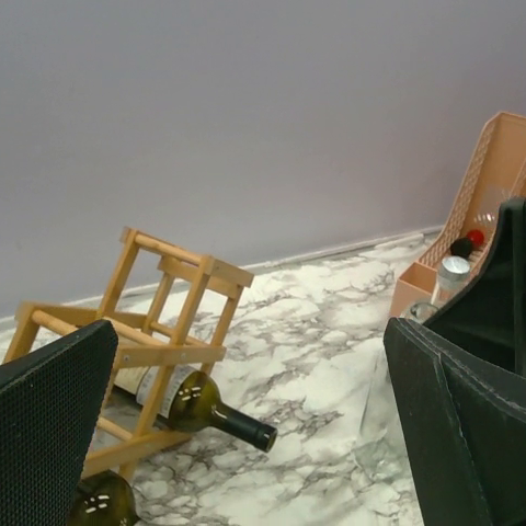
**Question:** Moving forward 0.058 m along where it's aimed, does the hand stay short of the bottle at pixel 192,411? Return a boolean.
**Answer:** true

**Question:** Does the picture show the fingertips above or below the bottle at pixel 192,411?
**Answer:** above

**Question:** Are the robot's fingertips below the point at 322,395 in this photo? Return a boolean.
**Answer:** false

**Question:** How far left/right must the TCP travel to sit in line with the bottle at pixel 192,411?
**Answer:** left by 0.083 m

